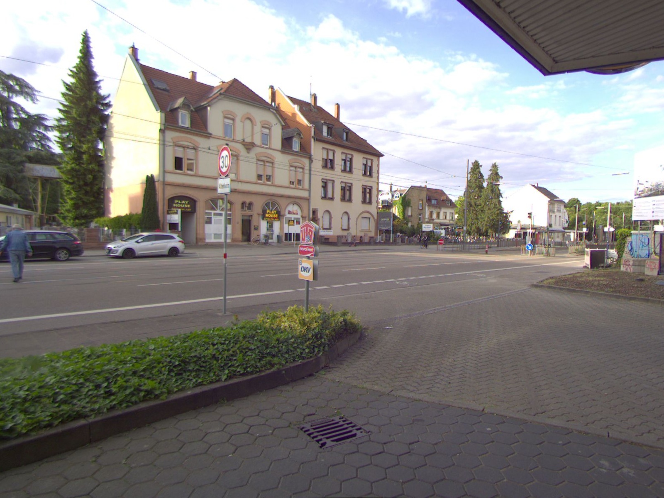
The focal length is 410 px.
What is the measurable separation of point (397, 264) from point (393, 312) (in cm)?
1214

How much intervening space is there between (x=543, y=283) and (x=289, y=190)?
3287 cm

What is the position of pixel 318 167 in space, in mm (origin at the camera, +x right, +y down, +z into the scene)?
(-1437, -8720, 45919)

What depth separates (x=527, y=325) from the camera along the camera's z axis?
7.35 m

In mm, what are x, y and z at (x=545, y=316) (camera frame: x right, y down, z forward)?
(4387, 1320, 8078)

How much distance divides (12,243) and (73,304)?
210 inches

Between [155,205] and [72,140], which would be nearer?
[155,205]

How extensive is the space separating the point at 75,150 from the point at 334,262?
32736 mm

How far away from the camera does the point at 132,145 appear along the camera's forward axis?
36.6 metres

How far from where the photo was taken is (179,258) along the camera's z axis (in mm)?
22632

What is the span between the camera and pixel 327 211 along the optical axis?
156ft

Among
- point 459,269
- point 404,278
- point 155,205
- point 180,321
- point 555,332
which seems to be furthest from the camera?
point 155,205

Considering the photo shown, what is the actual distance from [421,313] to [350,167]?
42423 millimetres

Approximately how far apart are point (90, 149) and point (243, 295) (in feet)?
122

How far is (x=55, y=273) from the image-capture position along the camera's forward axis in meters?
14.4

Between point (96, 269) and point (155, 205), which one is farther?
point (155, 205)

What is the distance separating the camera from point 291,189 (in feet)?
142

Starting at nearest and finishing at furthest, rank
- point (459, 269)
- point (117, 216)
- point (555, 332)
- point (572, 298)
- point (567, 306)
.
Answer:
point (555, 332) < point (567, 306) < point (572, 298) < point (459, 269) < point (117, 216)

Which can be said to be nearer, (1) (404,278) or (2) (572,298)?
(2) (572,298)

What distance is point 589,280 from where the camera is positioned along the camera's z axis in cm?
1243

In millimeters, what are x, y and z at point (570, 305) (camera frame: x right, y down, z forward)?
(5550, 1267, 9120)

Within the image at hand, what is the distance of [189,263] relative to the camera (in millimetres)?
19173

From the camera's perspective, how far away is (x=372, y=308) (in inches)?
371
